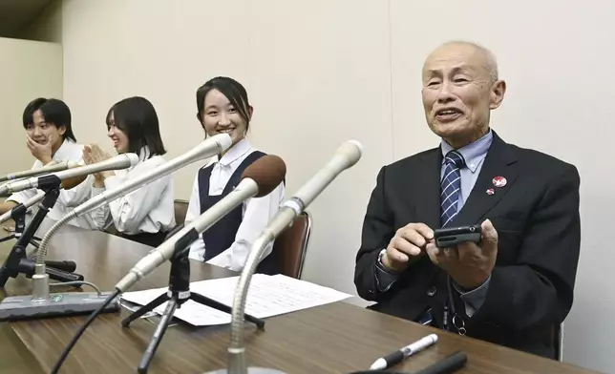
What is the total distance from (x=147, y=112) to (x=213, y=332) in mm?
1838

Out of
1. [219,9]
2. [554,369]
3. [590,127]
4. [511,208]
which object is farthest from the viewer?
[219,9]

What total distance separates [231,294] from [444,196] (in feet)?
1.74

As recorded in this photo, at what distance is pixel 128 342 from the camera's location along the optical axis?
2.73ft

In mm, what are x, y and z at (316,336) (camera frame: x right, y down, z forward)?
(13, 219, 846)

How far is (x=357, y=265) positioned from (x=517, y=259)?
0.34 m

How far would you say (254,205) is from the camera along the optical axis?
5.69 feet

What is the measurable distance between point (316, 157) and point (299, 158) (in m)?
0.12

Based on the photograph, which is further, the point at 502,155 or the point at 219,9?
the point at 219,9

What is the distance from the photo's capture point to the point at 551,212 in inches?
45.6

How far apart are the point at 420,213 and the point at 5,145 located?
466 centimetres

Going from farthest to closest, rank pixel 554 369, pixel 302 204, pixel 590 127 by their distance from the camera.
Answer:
pixel 590 127 → pixel 554 369 → pixel 302 204

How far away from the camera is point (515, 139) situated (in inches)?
62.7

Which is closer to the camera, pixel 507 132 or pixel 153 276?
pixel 153 276

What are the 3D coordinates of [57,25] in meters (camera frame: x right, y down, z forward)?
(-2.30, -1.49, 5.32)

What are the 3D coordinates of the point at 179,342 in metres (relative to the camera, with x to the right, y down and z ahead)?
(-0.18, 0.22, 0.83)

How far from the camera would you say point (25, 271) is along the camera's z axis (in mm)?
1091

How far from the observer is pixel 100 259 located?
150cm

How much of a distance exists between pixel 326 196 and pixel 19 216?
1310mm

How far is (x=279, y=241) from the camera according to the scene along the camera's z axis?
65.8 inches

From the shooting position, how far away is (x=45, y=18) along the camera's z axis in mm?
5668

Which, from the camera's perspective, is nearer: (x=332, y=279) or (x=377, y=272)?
(x=377, y=272)

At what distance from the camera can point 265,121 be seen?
8.46 feet
